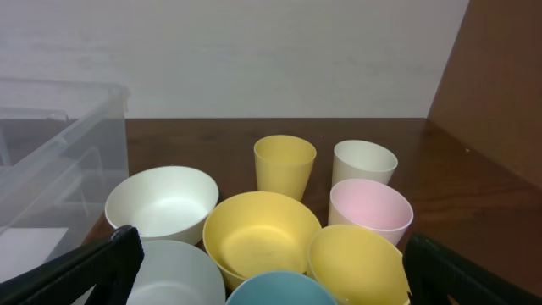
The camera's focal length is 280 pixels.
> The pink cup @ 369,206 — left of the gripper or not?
no
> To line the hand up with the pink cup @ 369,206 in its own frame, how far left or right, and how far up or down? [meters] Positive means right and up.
(0.112, -0.112)
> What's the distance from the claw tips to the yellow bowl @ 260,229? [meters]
0.246
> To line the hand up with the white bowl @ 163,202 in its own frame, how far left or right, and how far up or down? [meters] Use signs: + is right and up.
(-0.139, -0.137)
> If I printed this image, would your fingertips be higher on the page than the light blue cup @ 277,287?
yes
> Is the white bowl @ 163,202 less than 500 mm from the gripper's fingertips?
yes
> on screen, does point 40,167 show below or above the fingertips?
above
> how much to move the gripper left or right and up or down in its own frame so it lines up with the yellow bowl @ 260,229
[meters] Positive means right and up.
(-0.011, -0.153)
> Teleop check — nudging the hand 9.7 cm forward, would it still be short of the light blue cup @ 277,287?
no
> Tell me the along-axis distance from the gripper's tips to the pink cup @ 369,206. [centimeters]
18.3
